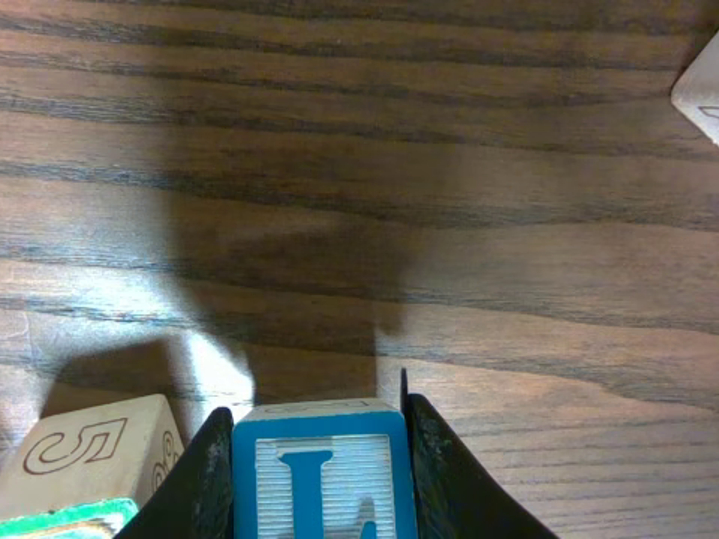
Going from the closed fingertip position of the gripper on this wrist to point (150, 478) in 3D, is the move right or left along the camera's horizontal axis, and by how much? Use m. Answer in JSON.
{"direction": "left", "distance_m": 0.029}

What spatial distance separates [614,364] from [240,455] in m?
0.095

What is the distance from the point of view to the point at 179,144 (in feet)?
0.294

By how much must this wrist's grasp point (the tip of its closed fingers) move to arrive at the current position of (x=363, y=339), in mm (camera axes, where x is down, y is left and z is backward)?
(-19, -11, -17)

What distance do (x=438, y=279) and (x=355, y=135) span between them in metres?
0.036

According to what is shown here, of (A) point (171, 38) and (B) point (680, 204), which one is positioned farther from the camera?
(B) point (680, 204)

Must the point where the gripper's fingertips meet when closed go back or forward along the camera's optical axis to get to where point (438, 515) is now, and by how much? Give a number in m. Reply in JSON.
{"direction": "back", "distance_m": 0.022}

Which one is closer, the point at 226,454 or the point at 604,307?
the point at 226,454

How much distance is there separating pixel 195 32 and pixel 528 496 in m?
0.138

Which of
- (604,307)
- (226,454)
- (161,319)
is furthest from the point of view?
(604,307)

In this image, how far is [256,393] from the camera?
0.111m

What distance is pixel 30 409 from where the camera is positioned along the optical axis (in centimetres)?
10.1

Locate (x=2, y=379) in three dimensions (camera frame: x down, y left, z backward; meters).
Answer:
(0.024, 0.078, -0.098)

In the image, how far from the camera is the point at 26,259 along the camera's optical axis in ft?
0.298

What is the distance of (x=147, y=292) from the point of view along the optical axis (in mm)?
98

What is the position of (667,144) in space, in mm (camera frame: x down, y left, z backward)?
(-26, -65, -110)

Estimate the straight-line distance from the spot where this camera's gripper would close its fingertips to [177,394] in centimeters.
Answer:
3.4

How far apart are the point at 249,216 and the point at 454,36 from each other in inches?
2.05

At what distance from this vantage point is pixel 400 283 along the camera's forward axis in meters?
0.108

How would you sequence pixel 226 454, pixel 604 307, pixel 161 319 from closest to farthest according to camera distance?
pixel 226 454 < pixel 161 319 < pixel 604 307

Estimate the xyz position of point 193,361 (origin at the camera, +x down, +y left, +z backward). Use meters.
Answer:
(0.021, 0.037, -0.105)

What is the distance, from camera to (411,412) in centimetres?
8.8

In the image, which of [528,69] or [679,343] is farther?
[679,343]

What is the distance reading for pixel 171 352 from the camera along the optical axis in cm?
10.3

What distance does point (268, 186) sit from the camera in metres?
0.096

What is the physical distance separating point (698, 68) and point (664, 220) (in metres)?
0.032

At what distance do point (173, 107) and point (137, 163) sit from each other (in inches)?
0.51
